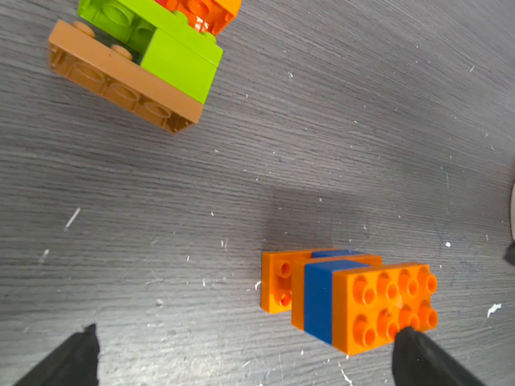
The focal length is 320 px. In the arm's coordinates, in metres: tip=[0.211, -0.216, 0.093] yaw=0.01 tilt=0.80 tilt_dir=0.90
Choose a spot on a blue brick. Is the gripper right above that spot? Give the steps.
Blue brick: at (320, 271)
Spot straight below the gripper: (153, 296)
Gap right in the picture ≈ 0.063 m
Gap up in the picture ≈ 0.011 m
Picture right, in the arm's axes = (cos(yaw), sin(yaw)) = (cos(0.01), sin(0.01)) = (1.000, 0.010)
Picture up, in the arm's axes = (-sin(yaw), cos(yaw)) = (-0.010, 1.000)
Move = gap right × picture right + gap up × picture up = 0.063 × (1.000, 0.010) + 0.011 × (-0.010, 1.000) = (0.063, 0.012) m
Target = tip + move = (0.211, -0.216) + (0.063, 0.012) = (0.274, -0.204) m
Distance to move = √(0.063² + 0.012²) = 0.064 m
Lined up (within 0.02 m)? 0.064 ≥ 0.02, so no
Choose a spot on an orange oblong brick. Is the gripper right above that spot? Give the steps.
Orange oblong brick: at (97, 67)
Spot straight below the gripper: (153, 296)
Gap right in the picture ≈ -0.035 m
Gap up in the picture ≈ 0.091 m
Picture right, in the arm's axes = (cos(yaw), sin(yaw)) = (cos(0.01), sin(0.01)) = (1.000, 0.010)
Picture up, in the arm's axes = (-sin(yaw), cos(yaw)) = (-0.010, 1.000)
Move = gap right × picture right + gap up × picture up = -0.035 × (1.000, 0.010) + 0.091 × (-0.010, 1.000) = (-0.036, 0.091) m
Target = tip + move = (0.211, -0.216) + (-0.036, 0.091) = (0.175, -0.125) m
Distance to move = √((-0.036)² + 0.091²) = 0.098 m
Lined up (within 0.02 m)? 0.098 ≥ 0.02, so no
